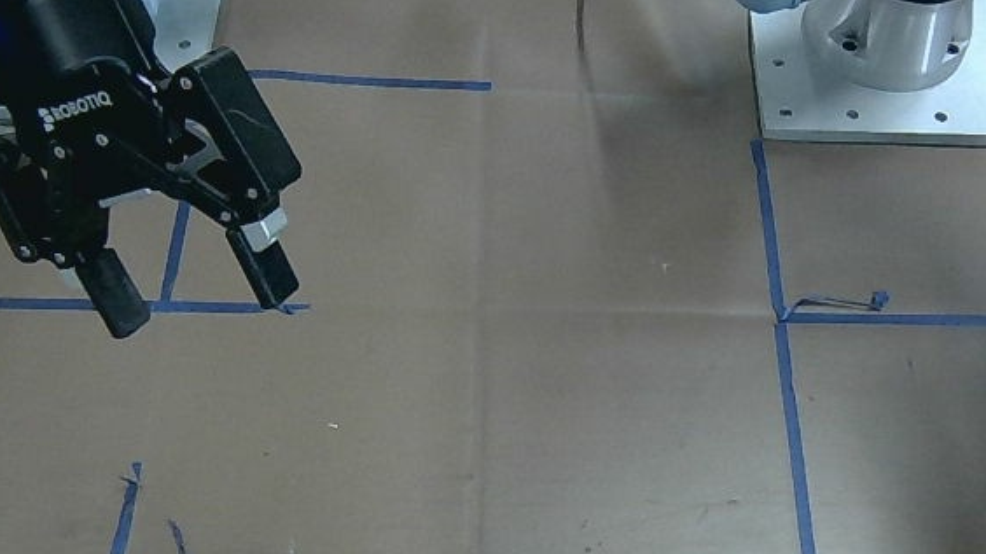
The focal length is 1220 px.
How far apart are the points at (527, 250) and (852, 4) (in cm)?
36.6
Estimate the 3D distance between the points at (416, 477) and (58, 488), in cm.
25.7
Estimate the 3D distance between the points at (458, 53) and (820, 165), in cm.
34.1
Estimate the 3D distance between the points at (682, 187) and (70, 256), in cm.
60.8
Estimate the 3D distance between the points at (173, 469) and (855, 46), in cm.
68.8
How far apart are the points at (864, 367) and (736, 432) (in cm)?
12.2
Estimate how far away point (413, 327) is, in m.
0.959
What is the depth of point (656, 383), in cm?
94.6
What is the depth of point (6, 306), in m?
0.952
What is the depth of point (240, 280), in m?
0.979
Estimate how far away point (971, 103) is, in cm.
109.2
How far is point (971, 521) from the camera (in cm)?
90.2
